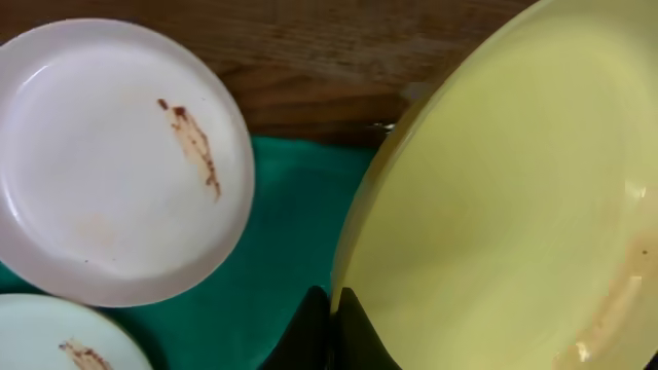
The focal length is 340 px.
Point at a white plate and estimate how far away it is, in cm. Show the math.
Position in the image: (126, 158)
Edges: (126, 24), (126, 305)
Size in the image = 305 - 24 = 281 px
Real size: about 18.8 cm
Distance = focal length * real size / size in the image = 340 * 18.8 / 281 = 22.7 cm
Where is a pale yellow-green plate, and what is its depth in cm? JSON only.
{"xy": [497, 257], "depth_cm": 10.4}
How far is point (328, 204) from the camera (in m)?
0.256
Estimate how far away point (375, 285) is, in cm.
9.9
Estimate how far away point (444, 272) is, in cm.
10.1
